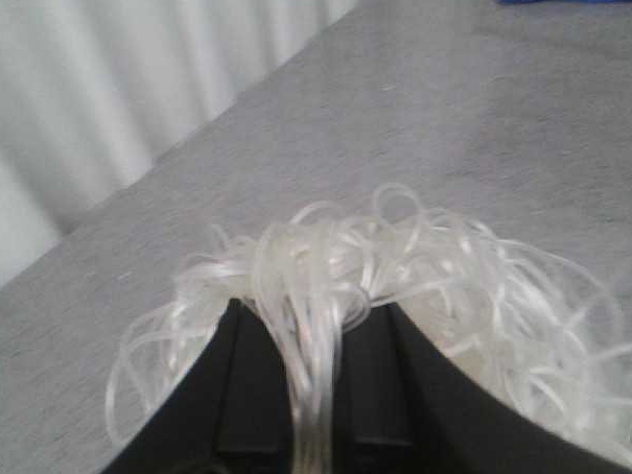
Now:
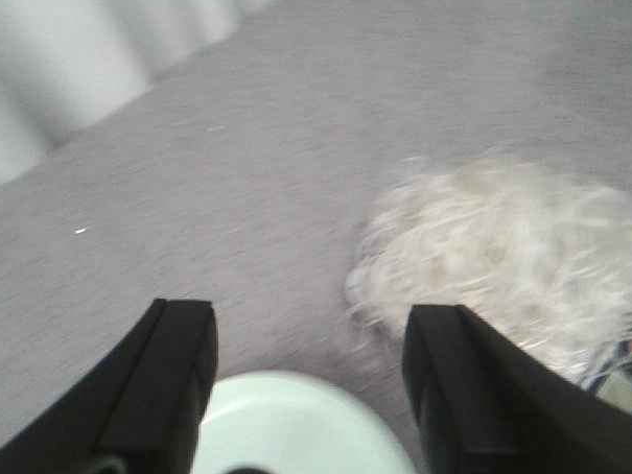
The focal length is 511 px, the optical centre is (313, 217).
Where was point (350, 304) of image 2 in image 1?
hidden
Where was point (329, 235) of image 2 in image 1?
hidden
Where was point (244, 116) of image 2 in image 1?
[149, 261]
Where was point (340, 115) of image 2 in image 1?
hidden
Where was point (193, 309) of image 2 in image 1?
on the gripper
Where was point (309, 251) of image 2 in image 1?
hidden
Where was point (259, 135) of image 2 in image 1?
[165, 278]
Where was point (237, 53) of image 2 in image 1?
[139, 197]
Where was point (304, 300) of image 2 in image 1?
hidden
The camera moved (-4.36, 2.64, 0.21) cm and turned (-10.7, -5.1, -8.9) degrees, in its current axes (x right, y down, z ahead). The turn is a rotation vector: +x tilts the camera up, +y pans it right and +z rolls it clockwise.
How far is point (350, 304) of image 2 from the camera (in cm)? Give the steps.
Same point in image 1: hidden, so can't triangulate
Depth ≈ 37.3 cm
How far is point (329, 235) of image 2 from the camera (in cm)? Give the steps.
Same point in image 1: hidden, so can't triangulate
Depth ≈ 41.1 cm
